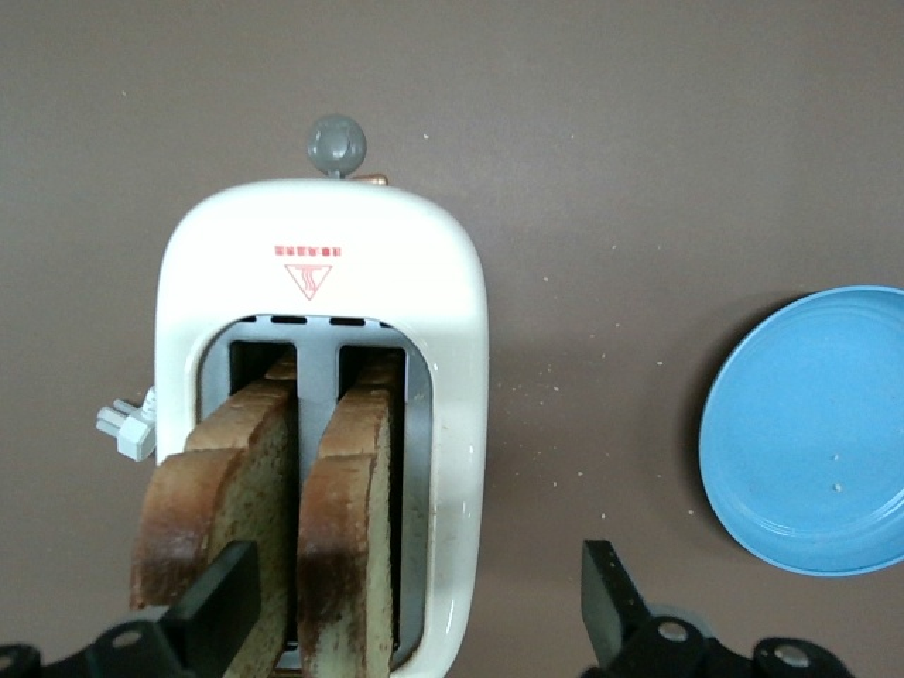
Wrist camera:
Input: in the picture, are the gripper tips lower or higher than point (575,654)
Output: higher
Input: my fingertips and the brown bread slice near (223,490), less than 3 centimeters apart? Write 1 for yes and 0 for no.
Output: 0
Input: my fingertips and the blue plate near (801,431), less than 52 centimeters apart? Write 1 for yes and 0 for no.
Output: 1
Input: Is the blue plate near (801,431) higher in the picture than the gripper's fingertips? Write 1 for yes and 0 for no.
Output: 1
